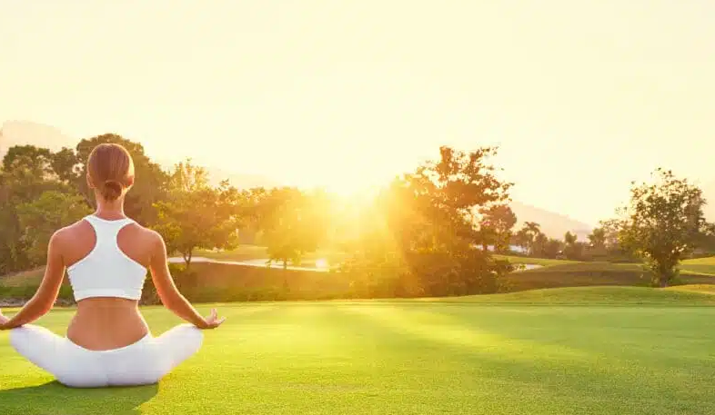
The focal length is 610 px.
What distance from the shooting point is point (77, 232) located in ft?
16.3

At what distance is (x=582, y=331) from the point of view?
10.3 metres

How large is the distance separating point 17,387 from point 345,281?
48.8 meters

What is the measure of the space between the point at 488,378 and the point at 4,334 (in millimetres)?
8860

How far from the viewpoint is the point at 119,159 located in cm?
517

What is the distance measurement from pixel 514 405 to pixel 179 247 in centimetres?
4631

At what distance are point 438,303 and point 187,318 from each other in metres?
18.2

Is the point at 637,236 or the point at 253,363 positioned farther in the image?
the point at 637,236

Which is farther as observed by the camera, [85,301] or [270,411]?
[85,301]

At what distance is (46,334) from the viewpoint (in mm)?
4945

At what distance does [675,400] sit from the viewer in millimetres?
4575

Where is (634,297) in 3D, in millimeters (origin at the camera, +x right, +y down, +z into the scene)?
(11466, 3748, 25467)

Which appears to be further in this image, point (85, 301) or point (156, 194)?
point (156, 194)

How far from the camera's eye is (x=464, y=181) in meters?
46.1

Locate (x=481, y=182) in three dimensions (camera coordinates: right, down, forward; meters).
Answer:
(9.29, -1.88, 46.02)

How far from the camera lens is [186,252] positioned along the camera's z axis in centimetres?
4944

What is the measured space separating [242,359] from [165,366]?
1.46 m

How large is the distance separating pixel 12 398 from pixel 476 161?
143 ft

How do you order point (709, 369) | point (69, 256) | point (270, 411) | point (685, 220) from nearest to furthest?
point (270, 411)
point (69, 256)
point (709, 369)
point (685, 220)

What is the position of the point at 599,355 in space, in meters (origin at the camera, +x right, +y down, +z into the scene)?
(2.73, 1.69, 6.95)

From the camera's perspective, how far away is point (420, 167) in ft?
154

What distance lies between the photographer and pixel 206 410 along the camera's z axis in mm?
4102

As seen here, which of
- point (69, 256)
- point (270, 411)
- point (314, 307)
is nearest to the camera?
point (270, 411)
